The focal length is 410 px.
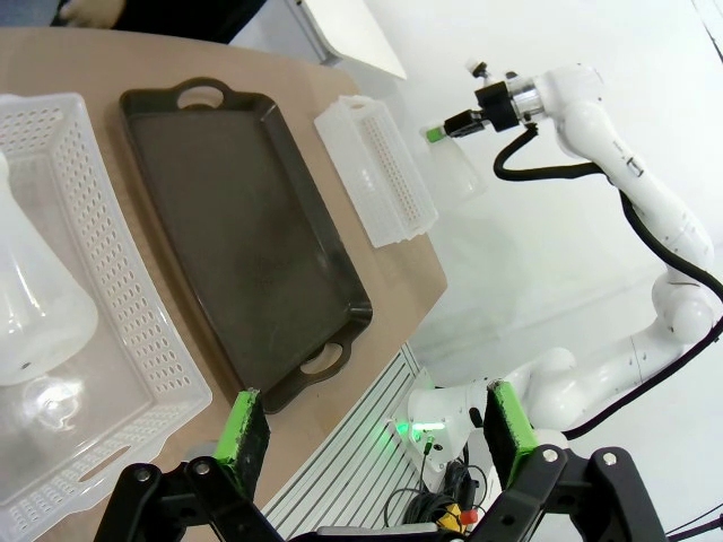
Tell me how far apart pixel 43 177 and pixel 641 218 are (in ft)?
2.783

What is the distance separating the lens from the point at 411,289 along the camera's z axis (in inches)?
32.94

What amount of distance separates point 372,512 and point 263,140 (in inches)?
28.01

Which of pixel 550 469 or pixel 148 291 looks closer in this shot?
pixel 550 469

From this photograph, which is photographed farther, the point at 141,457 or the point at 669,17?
the point at 669,17

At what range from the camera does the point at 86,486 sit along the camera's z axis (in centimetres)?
20.7

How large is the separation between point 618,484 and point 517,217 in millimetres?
1578

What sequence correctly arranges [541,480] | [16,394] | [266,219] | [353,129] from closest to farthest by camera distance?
[541,480] → [16,394] → [266,219] → [353,129]

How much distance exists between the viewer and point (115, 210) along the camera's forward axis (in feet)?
0.920

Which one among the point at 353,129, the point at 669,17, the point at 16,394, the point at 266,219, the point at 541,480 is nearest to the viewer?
the point at 541,480

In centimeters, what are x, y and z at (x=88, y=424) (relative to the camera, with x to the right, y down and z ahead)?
(-22.6, 12.3, 27.1)

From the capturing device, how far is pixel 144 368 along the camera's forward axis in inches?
12.78

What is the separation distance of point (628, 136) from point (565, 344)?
0.899m

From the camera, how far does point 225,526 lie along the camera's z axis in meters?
0.075

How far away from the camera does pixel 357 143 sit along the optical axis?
0.693 metres

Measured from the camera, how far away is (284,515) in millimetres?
560

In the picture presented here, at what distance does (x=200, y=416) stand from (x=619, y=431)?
1.785 m

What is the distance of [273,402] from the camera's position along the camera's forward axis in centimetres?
42.7

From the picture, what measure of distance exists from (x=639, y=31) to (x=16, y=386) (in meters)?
1.821

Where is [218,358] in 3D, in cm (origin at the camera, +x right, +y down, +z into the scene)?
(-15.0, 8.7, 40.9)

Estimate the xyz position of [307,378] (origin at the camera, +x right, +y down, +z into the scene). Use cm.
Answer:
(-6.4, 12.2, 47.4)

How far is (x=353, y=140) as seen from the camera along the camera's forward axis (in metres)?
0.694

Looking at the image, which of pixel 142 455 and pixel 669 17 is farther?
pixel 669 17
